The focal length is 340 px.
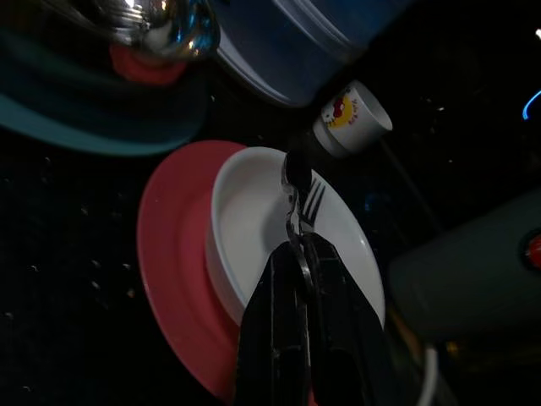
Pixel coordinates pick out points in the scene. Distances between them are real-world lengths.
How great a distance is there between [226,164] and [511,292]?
29.4cm

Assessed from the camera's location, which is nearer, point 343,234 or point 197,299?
point 197,299

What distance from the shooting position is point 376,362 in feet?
0.209

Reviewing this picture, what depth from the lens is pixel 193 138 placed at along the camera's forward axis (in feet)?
0.927

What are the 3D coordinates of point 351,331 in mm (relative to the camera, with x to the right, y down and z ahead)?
(16, 27, 68)

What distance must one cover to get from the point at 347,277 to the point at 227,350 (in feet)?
0.456

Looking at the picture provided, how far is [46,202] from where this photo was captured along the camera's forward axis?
7.41 inches

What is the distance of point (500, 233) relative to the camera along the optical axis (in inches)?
13.16

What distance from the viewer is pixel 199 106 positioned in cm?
31.2

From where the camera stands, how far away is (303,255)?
89 millimetres

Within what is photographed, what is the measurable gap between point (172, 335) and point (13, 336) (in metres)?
0.068

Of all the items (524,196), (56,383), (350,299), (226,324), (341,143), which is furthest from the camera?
(341,143)

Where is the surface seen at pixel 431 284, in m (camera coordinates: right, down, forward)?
(0.171, 0.093, 0.361)

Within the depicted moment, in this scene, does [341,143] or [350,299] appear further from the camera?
[341,143]

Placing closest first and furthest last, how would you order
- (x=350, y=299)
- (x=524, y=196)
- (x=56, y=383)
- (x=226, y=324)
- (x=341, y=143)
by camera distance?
(x=350, y=299) → (x=56, y=383) → (x=226, y=324) → (x=524, y=196) → (x=341, y=143)

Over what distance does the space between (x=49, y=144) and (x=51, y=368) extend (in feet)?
0.413

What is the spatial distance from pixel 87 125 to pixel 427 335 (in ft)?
1.241

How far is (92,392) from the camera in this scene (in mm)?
159

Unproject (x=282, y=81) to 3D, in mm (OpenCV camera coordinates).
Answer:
(15, -142, 422)

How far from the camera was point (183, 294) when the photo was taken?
0.189 m

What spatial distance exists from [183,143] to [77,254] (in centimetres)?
10.9

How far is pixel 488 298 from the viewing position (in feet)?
1.072

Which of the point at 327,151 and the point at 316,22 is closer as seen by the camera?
the point at 316,22
